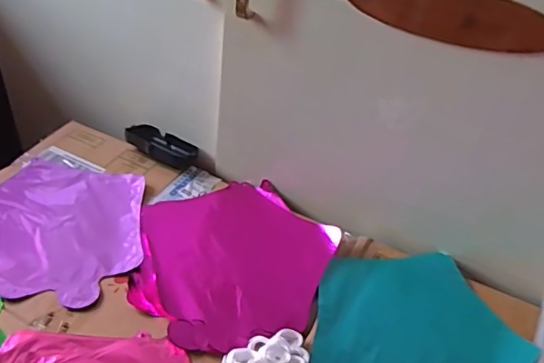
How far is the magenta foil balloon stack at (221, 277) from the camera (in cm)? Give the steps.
Opposite edges: (132, 273), (324, 273)
Real size ≈ 22.9 cm
Size in the image = 324 - 132 = 192 px
Focal length ≈ 520 px
Distance = focal length * real size / size in the image = 520 * 22.9 / 192 = 62.0 cm
